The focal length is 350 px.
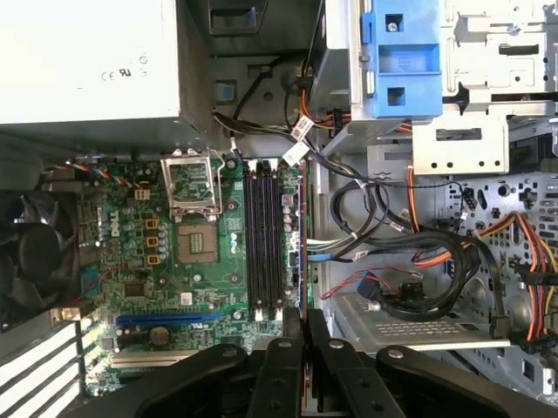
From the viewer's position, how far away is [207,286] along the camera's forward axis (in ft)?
1.18

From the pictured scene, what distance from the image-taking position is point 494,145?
0.21 metres

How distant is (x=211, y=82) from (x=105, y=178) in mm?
146

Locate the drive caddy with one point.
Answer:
[401, 61]

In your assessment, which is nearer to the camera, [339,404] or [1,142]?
[339,404]

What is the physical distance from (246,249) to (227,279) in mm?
38

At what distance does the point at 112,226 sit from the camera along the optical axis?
354 millimetres

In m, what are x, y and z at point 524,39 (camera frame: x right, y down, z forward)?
(0.152, -0.108, 0.212)

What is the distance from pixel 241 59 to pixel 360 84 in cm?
19.3

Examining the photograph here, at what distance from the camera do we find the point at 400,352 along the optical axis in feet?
0.36

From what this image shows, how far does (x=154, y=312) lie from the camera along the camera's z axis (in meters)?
0.36

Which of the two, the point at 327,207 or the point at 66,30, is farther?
the point at 327,207

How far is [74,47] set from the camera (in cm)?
20.8

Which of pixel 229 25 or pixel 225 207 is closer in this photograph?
pixel 229 25

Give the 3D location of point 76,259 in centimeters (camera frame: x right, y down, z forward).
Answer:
(-18.0, 4.1, 30.2)

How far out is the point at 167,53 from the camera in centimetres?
20.9

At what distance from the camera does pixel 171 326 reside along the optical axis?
358 mm

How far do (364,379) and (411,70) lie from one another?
0.18 meters

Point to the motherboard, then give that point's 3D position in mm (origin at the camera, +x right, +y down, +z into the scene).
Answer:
(229,261), at (-52, 51, 357)
